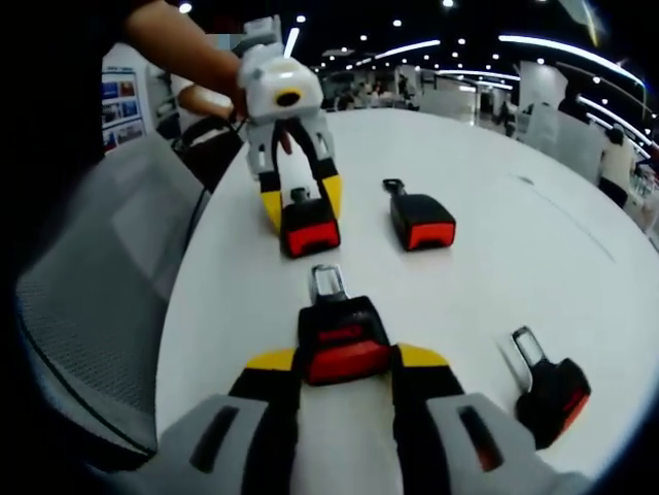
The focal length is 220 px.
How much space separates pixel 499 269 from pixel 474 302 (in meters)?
0.05

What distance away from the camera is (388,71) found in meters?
4.13

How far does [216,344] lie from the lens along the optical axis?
0.14 meters

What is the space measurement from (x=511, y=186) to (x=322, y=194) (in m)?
0.34

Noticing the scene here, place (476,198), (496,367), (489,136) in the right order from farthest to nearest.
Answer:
(489,136)
(476,198)
(496,367)

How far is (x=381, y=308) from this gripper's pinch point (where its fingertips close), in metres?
0.04

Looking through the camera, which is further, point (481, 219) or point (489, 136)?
point (489, 136)

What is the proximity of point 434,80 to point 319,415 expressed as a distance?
655.9cm

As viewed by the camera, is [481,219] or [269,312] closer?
[269,312]

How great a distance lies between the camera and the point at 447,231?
0.17m

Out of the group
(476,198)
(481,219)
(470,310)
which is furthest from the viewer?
(476,198)

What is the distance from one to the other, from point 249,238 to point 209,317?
0.11m

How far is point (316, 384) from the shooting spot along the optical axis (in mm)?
107

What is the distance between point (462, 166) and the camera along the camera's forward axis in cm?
35.4

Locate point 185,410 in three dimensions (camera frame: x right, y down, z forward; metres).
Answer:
(-0.105, 0.109, 0.092)

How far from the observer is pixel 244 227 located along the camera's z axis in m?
0.25

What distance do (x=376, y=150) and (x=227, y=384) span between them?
0.49m

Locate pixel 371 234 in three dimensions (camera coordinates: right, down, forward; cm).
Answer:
(3.3, -1.8, 21.5)

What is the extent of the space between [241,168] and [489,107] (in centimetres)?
612.7

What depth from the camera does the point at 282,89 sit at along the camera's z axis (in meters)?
0.15

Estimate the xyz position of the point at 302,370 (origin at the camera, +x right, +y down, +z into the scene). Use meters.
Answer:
(-0.019, 0.062, 0.102)

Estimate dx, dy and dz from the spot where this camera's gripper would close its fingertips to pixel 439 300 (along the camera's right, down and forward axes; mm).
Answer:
(71, -26, 22)

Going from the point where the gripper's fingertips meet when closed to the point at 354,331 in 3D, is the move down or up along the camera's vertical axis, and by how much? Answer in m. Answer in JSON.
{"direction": "up", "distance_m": 0.020}

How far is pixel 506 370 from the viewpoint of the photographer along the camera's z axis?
94 mm

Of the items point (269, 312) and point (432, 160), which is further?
point (432, 160)

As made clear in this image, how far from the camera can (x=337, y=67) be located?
4130mm

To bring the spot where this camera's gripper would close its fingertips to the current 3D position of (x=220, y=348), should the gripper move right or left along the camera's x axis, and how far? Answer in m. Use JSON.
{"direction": "left", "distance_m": 0.090}
